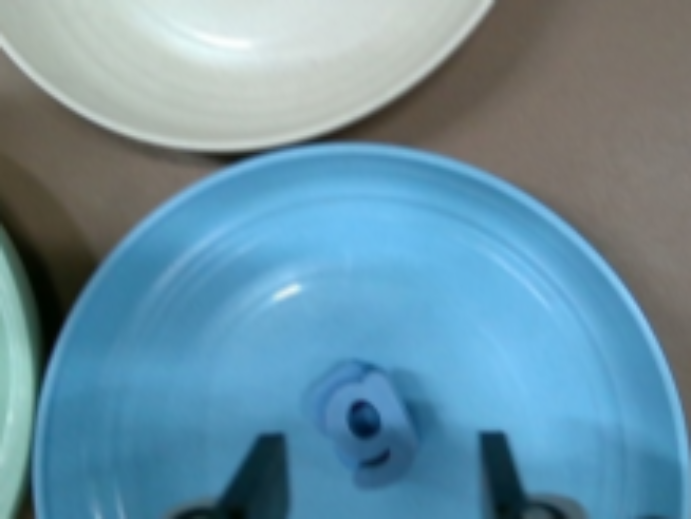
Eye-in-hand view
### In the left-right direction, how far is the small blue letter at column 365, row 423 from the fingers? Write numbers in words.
left: seven millimetres

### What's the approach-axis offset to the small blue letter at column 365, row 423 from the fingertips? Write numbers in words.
twenty-eight millimetres

